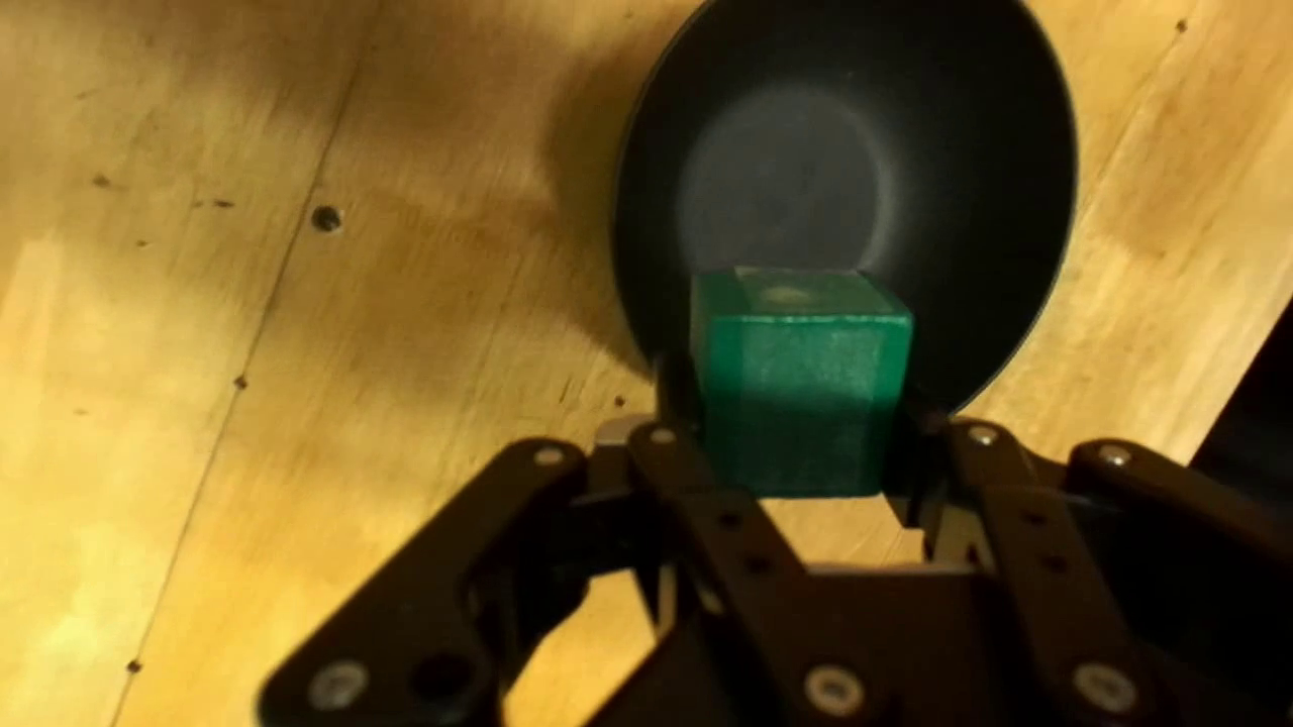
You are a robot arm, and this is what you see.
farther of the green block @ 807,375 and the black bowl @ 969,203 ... black bowl
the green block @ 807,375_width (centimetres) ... 4.0
